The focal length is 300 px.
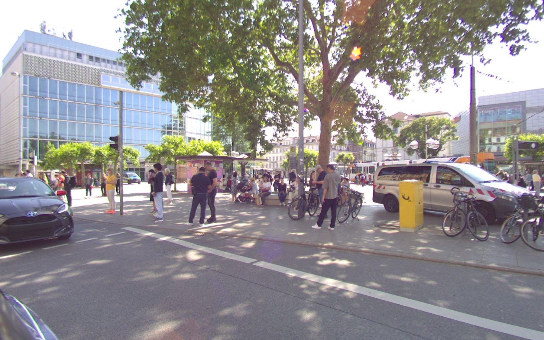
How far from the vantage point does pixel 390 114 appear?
14.6 metres

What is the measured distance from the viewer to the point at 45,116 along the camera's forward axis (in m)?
62.7

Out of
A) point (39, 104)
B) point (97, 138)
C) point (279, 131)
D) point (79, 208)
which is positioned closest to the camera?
point (79, 208)

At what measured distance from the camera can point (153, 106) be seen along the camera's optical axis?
77.2 meters

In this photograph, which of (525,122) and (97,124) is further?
(97,124)

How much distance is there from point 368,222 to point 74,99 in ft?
245

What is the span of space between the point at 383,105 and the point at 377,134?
1788 mm

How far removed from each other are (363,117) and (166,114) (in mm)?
72721

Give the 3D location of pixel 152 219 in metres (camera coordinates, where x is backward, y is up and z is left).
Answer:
(-9.63, -1.54, 3.82)

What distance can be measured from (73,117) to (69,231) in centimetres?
7004

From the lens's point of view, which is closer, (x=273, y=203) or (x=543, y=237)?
(x=543, y=237)

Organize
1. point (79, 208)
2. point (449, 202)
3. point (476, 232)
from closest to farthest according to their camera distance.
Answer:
point (476, 232) → point (449, 202) → point (79, 208)

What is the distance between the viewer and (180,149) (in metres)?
25.6

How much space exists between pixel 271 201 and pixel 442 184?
287 inches

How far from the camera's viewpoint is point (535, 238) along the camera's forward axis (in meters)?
6.28

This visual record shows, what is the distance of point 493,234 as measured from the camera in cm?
739

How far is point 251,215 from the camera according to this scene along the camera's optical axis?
35.7 ft

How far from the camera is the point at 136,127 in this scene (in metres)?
74.1

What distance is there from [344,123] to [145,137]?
68977mm

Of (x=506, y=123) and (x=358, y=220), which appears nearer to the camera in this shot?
(x=358, y=220)

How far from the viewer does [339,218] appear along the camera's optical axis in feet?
30.0

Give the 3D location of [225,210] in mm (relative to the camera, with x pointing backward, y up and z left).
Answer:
(-12215, -1590, 1888)

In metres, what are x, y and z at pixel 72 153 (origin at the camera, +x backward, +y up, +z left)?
(-35.83, 1.92, 23.72)
